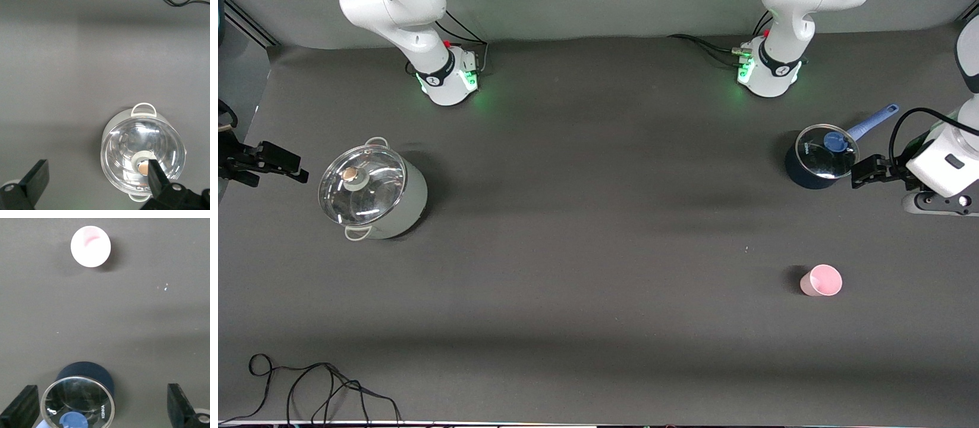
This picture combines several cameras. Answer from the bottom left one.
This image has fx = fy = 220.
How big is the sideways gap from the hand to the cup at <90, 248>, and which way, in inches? Left by 2.0 in.
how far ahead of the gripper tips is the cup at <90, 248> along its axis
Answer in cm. 33.3 cm.
